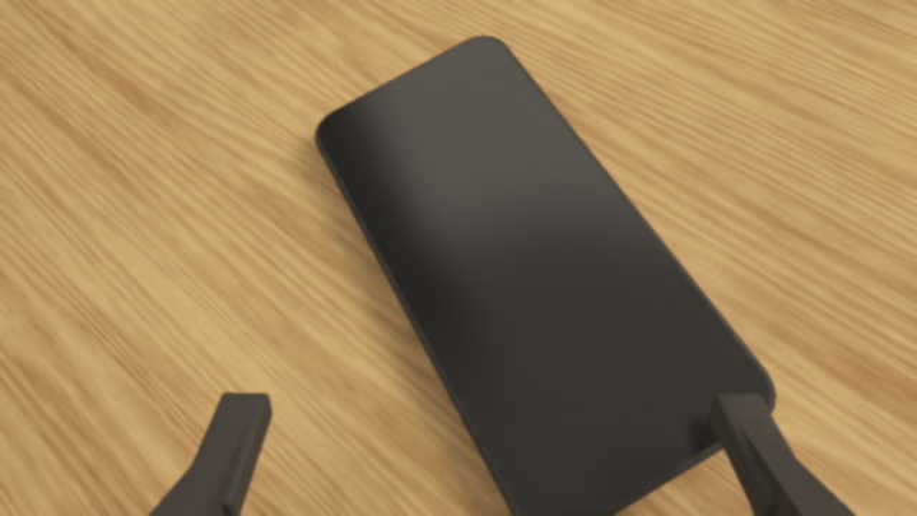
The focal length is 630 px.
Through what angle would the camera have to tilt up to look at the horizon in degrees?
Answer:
64
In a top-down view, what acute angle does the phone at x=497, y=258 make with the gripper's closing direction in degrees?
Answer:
62
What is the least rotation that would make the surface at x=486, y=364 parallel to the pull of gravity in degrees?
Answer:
90
